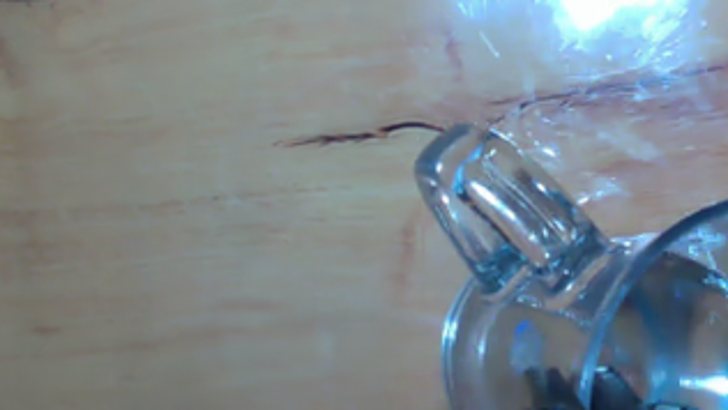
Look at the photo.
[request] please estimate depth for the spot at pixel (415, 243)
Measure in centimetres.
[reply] around 37.3 cm
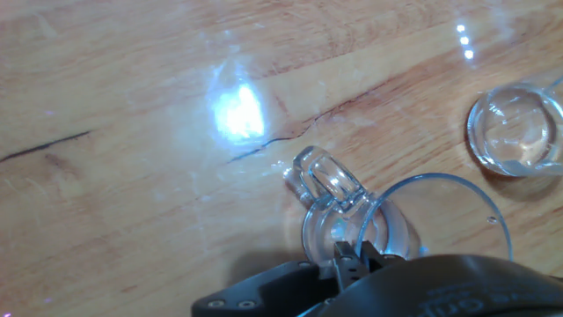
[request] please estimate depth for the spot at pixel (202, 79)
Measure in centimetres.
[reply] around 32.7 cm
